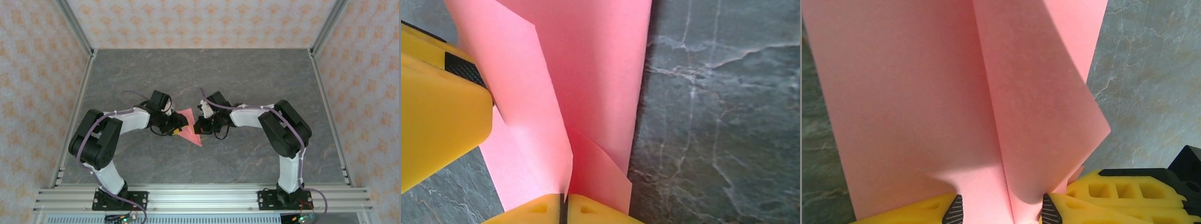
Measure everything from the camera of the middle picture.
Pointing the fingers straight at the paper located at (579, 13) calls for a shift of 0.1 in to the right and 2.3 in up.
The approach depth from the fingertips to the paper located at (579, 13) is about 0.6 in.
